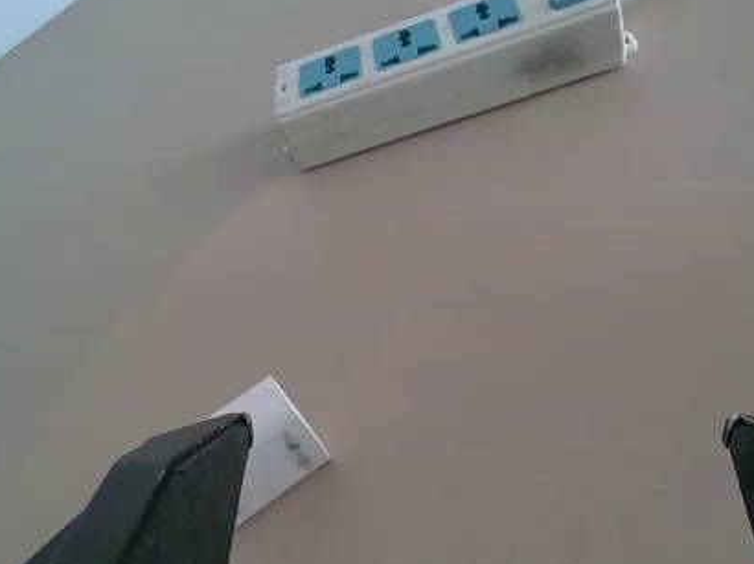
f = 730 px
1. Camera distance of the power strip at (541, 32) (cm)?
The power strip at (541, 32) sits about 34.6 cm away.
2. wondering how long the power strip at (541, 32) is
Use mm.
Looks like 175 mm.
